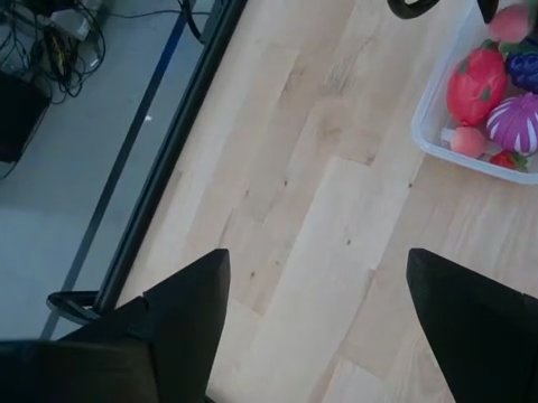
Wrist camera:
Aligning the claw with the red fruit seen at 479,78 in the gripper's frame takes 6.0 inches to the right and 2.0 inches up.
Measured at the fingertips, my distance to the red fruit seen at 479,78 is 11.2 inches.
